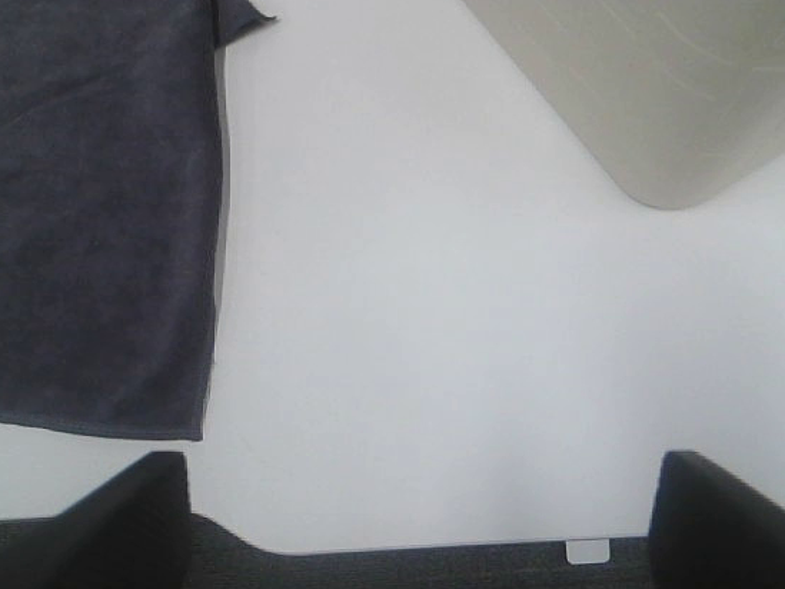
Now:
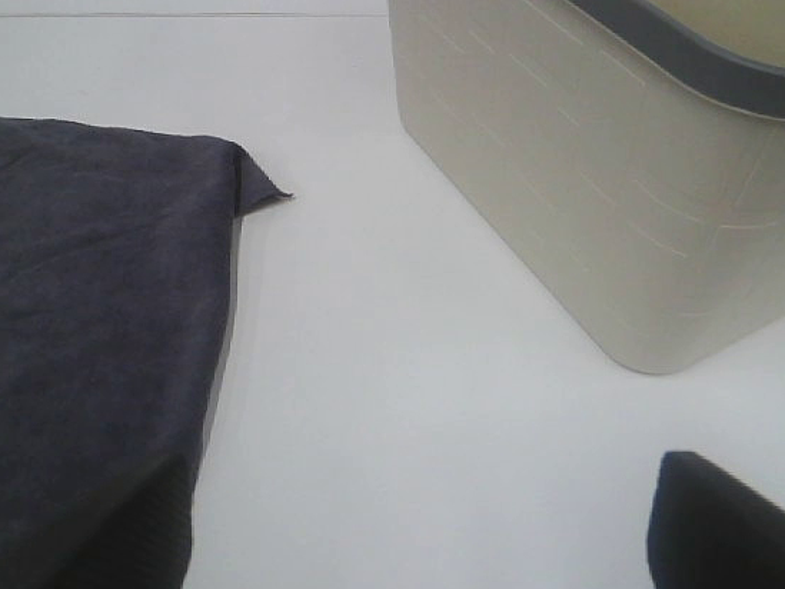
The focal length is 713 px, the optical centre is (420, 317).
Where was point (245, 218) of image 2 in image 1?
[227, 48]
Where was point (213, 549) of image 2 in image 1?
[239, 408]
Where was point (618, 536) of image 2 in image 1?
[626, 380]
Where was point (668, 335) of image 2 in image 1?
[688, 176]
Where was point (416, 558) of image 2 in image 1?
[432, 409]
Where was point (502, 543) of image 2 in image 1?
[514, 392]
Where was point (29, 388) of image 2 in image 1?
[34, 255]
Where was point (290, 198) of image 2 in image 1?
[274, 21]
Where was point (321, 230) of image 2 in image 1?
[312, 61]
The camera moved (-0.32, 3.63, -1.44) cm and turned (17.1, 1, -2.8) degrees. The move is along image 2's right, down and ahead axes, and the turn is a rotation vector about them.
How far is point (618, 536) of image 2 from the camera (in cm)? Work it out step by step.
Same point in image 1: (626, 380)
Lens distortion: small
Without the rotation = (626, 380) rotated by (-17.1, -1, 2.8) degrees = (619, 617)
Disparity in y = 617 - 536 = 81 px
Pixels from centre = 617 - 317 = 300 px
Depth = (focal length × move down - pixels from centre × move ahead) / disparity = (713 × 3.63 - 300 × (-1.44)) / 81 = (2588.19 - (-432)) / 81 = 3020.19 / 81 = 37.3 cm
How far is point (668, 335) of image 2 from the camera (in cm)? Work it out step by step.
Same point in image 1: (688, 176)
Lens distortion: small
Without the rotation = (688, 176) rotated by (-17.1, -1, 2.8) degrees = (672, 404)
Disparity in y = 404 - 335 = 69 px
Pixels from centre = 404 - 317 = 87 px
Depth = (focal length × move down - pixels from centre × move ahead) / disparity = (713 × 3.63 - 87 × (-1.44)) / 69 = (2588.19 - (-125.28)) / 69 = 2713.47 / 69 = 39.3 cm
